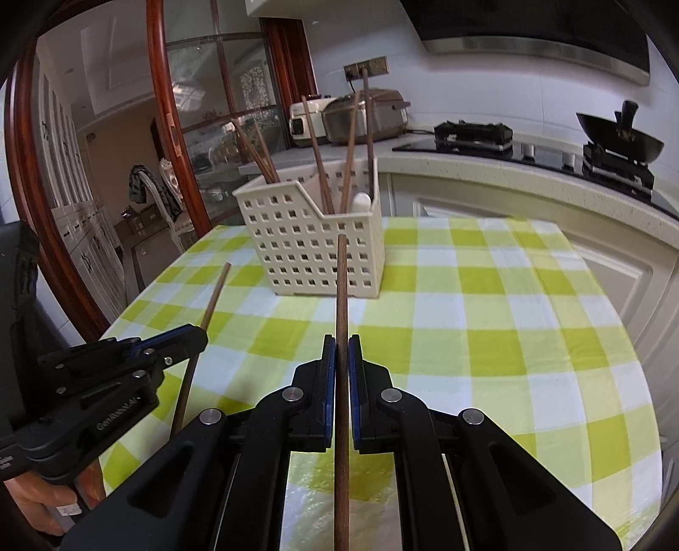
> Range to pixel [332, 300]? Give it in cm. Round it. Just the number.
32
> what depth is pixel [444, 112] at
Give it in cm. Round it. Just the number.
87
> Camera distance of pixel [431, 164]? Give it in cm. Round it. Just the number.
49
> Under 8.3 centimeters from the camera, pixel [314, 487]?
no
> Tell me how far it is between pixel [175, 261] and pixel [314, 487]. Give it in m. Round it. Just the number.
0.56
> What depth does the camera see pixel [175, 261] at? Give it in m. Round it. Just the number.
0.52
